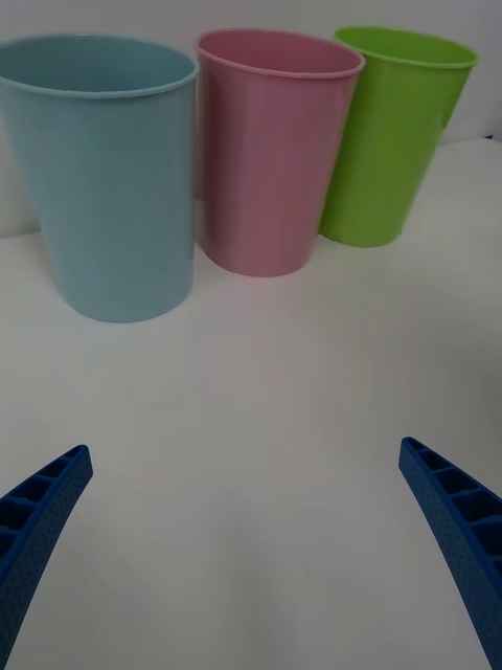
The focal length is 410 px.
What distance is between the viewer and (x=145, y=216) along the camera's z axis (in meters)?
0.35

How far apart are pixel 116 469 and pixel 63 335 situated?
0.17 m

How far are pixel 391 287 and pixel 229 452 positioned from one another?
0.991 feet

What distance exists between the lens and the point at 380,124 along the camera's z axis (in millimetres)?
448

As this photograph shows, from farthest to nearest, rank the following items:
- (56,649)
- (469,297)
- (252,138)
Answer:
(469,297)
(252,138)
(56,649)

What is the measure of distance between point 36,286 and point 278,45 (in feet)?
1.24

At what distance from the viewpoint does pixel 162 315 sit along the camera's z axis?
0.44 m

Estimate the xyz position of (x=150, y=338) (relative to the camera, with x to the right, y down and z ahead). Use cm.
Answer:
(-10.1, 0.1, 41.9)

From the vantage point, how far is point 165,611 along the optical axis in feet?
0.83

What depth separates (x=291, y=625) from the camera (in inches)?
9.98

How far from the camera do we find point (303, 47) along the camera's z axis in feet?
1.46

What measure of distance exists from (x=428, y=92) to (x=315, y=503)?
1.361 feet

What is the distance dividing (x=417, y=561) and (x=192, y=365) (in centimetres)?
24.3

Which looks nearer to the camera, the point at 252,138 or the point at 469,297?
the point at 252,138

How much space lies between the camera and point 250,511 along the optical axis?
30.1 cm

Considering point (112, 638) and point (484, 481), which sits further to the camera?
point (484, 481)

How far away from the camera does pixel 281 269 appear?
0.50 metres

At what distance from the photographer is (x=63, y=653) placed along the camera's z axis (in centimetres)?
23.6

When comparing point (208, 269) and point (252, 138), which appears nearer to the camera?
point (252, 138)

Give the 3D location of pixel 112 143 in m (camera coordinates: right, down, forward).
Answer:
(-0.098, -0.139, 0.293)

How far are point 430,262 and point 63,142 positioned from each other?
459 millimetres

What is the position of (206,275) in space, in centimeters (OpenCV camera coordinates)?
(-5.2, -7.4, 49.7)

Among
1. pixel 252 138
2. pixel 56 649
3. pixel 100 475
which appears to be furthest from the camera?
pixel 252 138
